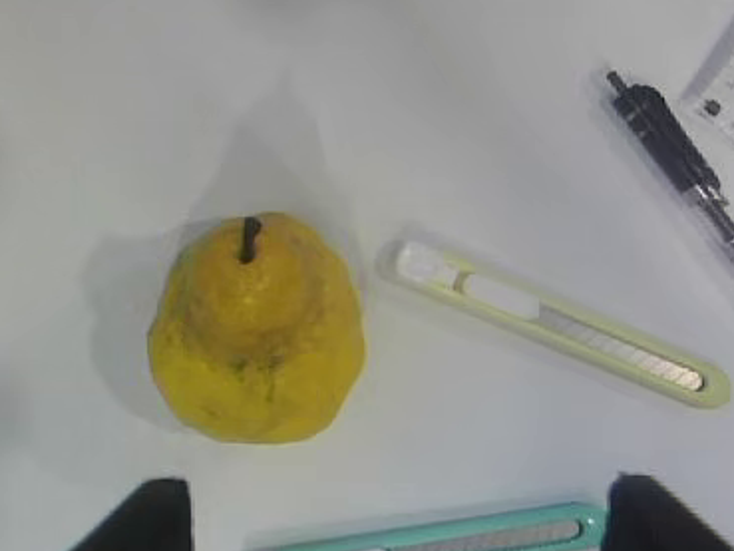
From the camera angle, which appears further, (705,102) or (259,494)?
(705,102)

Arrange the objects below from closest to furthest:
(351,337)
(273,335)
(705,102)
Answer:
(273,335) < (351,337) < (705,102)

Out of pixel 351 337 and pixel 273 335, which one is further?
pixel 351 337

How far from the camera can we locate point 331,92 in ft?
1.167

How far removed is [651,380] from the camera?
0.346m

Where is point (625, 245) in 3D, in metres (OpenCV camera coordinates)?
(0.094, -0.011, 0.356)

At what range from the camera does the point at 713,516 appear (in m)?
0.347

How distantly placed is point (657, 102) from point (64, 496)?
0.250 m

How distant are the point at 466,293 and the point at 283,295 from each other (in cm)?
9.2

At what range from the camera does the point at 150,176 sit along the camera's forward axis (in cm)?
34.8

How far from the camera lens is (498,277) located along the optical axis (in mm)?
350

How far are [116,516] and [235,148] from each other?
25.7cm

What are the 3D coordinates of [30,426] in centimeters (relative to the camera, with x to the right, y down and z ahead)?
(-11.4, 5.1, 33.5)

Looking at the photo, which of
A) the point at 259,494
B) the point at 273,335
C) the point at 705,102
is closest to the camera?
the point at 273,335

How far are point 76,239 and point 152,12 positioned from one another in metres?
0.086

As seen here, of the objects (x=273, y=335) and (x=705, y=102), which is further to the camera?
(x=705, y=102)

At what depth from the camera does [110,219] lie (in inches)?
13.58

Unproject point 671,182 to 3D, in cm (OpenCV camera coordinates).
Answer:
(11.2, -3.4, 35.9)

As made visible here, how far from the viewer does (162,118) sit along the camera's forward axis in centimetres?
35.1

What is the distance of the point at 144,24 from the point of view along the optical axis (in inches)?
13.96

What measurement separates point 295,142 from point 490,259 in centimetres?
8.2

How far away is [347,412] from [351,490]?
1.05 inches

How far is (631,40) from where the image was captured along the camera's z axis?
36.6 cm
